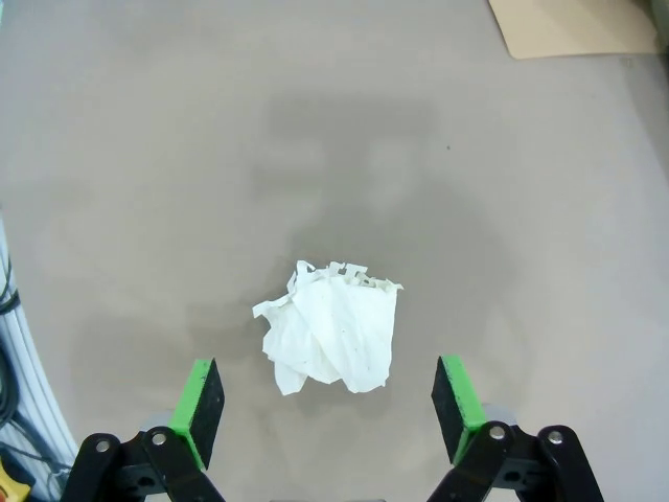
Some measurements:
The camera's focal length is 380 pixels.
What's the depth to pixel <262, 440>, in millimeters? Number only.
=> 201
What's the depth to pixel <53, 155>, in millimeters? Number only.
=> 174
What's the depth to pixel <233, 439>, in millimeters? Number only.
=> 201
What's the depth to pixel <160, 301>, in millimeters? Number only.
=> 187
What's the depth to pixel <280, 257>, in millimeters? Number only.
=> 182
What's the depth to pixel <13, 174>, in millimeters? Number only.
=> 176
